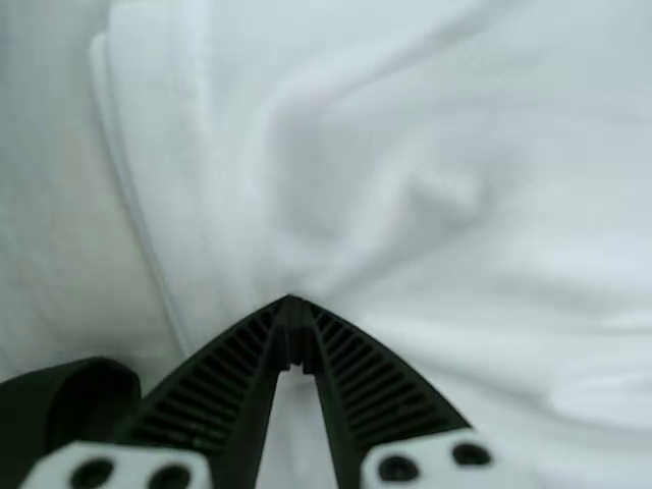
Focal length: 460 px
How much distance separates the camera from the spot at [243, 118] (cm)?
~13.8 cm
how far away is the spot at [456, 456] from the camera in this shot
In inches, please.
~3.4 in
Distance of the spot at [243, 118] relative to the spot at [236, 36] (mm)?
~23 mm
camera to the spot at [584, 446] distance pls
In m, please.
~0.162 m
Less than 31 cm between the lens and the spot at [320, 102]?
yes
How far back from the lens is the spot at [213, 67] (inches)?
~5.3 in
